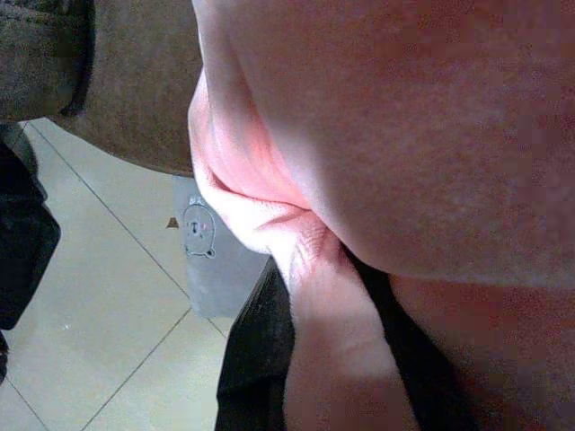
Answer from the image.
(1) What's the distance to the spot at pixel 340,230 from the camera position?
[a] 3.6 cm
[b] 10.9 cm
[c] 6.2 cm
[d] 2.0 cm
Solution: c
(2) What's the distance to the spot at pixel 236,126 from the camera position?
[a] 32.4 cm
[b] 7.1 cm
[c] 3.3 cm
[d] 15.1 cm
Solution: b
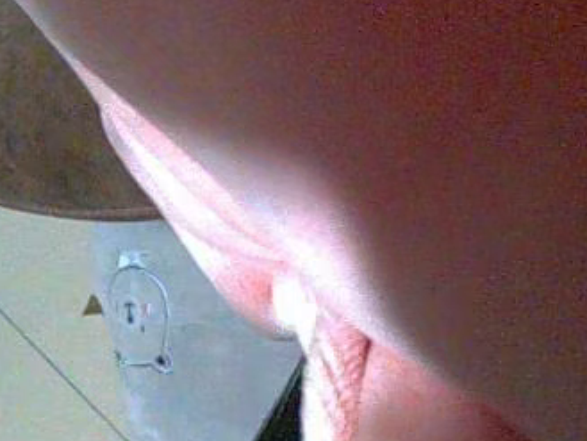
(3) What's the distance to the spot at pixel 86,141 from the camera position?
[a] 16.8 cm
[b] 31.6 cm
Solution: b
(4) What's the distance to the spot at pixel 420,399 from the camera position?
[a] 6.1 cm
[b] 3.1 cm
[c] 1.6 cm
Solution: a
